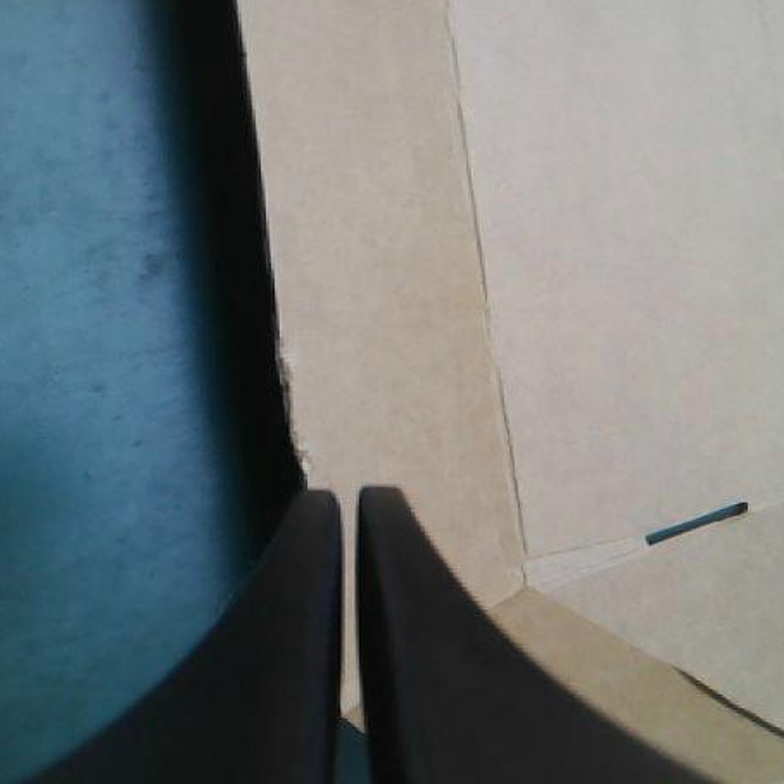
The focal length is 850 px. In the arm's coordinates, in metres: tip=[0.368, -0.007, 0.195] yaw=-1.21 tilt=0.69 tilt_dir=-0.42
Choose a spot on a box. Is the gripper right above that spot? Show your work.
Box: at (627, 266)
Where the gripper would land: (121, 495)
Error right in the image: about 0.189 m
Error up in the image: about 0.071 m
Image right, in the arm's axes = (cos(yaw), sin(yaw)) = (cos(-1.21), sin(-1.21)) = (0.353, -0.936)
Image up, in the arm's axes = (-sin(yaw), cos(yaw)) = (0.936, 0.353)
Move = error right * image right + error up * image up = 0.189 * (0.353, -0.936) + 0.071 * (0.936, 0.353) = (0.133, -0.152) m
New position = tip + move = (0.368, -0.007) + (0.133, -0.152) = (0.501, -0.159) m
Length of the move = sqrt(0.133^2 + (-0.152)^2) = 0.202 m
Lined up (within 0.02 m)? 0.202 >= 0.02, so no
